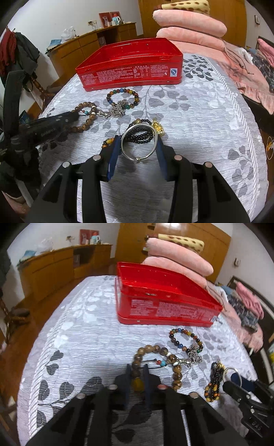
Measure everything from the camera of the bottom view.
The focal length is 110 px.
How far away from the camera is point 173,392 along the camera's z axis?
0.071m

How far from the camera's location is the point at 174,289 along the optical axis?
0.349 metres

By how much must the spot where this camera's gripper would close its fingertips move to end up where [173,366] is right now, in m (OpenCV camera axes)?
(0.051, 0.003, 0.007)

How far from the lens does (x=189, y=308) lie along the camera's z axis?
6.69 inches

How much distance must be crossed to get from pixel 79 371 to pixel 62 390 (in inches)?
1.26

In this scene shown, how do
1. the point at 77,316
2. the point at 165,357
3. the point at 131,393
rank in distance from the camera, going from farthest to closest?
the point at 77,316
the point at 165,357
the point at 131,393

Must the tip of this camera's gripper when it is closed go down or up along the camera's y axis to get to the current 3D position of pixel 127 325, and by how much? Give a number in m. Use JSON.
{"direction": "up", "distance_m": 0.059}

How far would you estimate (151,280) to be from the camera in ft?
1.070

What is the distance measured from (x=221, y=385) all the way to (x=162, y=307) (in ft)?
0.562

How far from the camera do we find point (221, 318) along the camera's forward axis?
30.0cm

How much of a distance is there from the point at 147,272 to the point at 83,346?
0.310 metres

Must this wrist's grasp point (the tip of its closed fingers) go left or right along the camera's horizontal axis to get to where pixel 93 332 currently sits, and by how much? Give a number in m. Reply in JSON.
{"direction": "left", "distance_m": 0.066}

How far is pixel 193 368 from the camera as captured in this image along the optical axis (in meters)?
0.142

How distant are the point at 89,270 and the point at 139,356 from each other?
209.7 centimetres

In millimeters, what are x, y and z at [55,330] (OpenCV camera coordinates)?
(-136, -16, 137)

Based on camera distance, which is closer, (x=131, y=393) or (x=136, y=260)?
(x=131, y=393)

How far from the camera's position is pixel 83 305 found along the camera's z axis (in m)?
0.189

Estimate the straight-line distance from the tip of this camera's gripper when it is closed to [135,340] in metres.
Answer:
0.043

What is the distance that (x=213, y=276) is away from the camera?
2198mm

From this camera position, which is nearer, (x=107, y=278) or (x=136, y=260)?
(x=107, y=278)

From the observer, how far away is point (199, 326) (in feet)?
0.717

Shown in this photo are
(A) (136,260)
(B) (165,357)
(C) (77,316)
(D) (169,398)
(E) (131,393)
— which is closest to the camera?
(D) (169,398)

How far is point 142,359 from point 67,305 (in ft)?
0.626

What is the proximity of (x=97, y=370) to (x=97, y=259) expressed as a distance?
2.373 meters

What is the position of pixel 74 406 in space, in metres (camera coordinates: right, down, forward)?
(-0.042, 0.045, 0.051)

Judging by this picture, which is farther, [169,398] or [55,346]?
[55,346]

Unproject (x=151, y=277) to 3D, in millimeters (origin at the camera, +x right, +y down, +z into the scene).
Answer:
(51, -216, 320)
